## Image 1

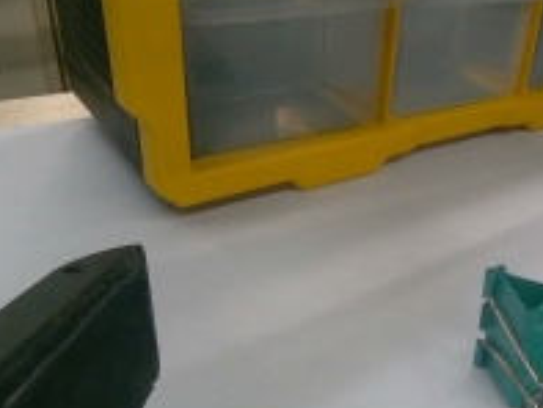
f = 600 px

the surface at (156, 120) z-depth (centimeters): 26.9
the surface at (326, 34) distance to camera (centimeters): 30.5
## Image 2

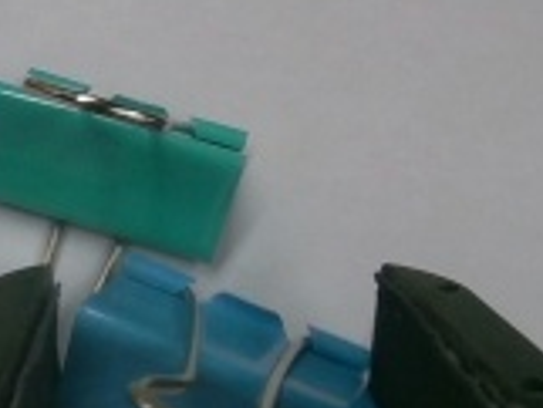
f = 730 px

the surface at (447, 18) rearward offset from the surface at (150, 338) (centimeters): 9.5
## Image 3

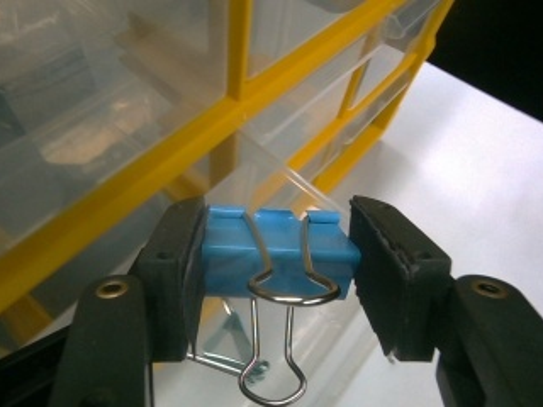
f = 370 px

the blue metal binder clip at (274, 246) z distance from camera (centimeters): 8.8
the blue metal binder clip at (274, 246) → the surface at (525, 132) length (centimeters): 51.3
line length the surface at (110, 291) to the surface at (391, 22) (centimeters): 21.1
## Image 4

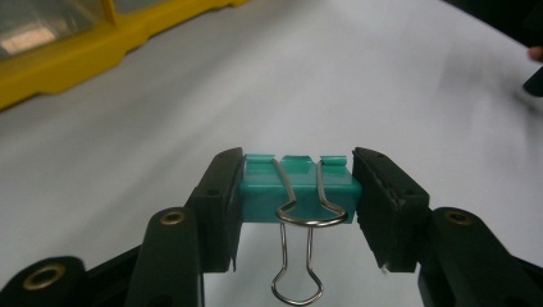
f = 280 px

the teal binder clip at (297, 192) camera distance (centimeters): 8.7
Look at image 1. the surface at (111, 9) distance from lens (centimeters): 24.8
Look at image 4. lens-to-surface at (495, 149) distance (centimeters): 27.0
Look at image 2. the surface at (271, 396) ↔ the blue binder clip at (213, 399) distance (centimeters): 0.7
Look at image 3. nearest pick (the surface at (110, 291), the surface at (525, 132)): surface at (110, 291)
